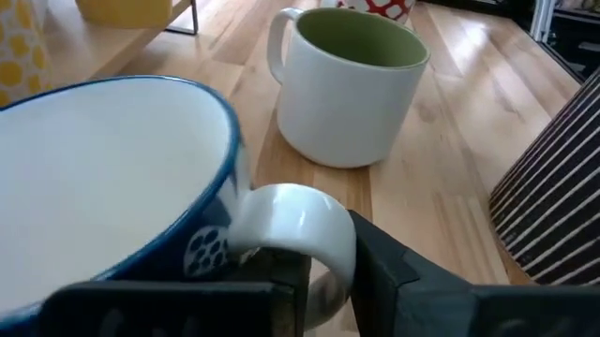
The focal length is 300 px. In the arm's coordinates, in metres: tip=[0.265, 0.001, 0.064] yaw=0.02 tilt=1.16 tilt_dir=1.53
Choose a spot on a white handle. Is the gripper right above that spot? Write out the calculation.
White handle: at (294, 219)
Where the gripper would land: (302, 310)
Error right in the picture ≈ -0.015 m
Error up in the picture ≈ -0.022 m, after correcting for the viewing angle (in raw pixels, the point is above the landing spot)
Picture right, in the arm's axes = (cos(yaw), sin(yaw)) = (cos(0.02), sin(0.02)) = (1.000, 0.020)
Picture up, in the arm's axes = (-sin(yaw), cos(yaw)) = (-0.020, 1.000)
Move = error right × picture right + error up × picture up = -0.015 × (1.000, 0.020) + (-0.022) × (-0.020, 1.000) = (-0.015, -0.022) m
Target = tip + move = (0.265, 0.001) + (-0.015, -0.022) = (0.250, -0.021) m
Distance to move = √((-0.015)² + (-0.022)²) = 0.027 m
Lined up (within 0.02 m)? 0.027 ≥ 0.02, so no
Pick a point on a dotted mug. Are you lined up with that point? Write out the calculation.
Dotted mug: at (25, 79)
Where the gripper would land: (302, 310)
Error right in the picture ≈ -0.150 m
Error up in the picture ≈ 0.073 m
Picture right, in the arm's axes = (cos(yaw), sin(yaw)) = (cos(0.02), sin(0.02)) = (1.000, 0.020)
Picture up, in the arm's axes = (-sin(yaw), cos(yaw)) = (-0.020, 1.000)
Move = error right × picture right + error up × picture up = -0.150 × (1.000, 0.020) + 0.073 × (-0.020, 1.000) = (-0.151, 0.070) m
Target = tip + move = (0.265, 0.001) + (-0.151, 0.070) = (0.114, 0.071) m
Distance to move = √((-0.151)² + 0.070²) = 0.166 m
Lined up (within 0.02 m)? 0.166 ≥ 0.02, so no
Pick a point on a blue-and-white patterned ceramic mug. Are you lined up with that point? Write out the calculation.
Blue-and-white patterned ceramic mug: at (129, 204)
Where the gripper would land: (302, 310)
Error right in the picture ≈ -0.052 m
Error up in the picture ≈ -0.023 m, after correcting for the viewing angle (in raw pixels, the point is above the landing spot)
Picture right, in the arm's axes = (cos(yaw), sin(yaw)) = (cos(0.02), sin(0.02)) = (1.000, 0.020)
Picture up, in the arm's axes = (-sin(yaw), cos(yaw)) = (-0.020, 1.000)
Move = error right × picture right + error up × picture up = -0.052 × (1.000, 0.020) + (-0.023) × (-0.020, 1.000) = (-0.052, -0.024) m
Target = tip + move = (0.265, 0.001) + (-0.052, -0.024) = (0.213, -0.023) m
Distance to move = √((-0.052)² + (-0.024)²) = 0.057 m
Lined up (within 0.02 m)? 0.057 ≥ 0.02, so no
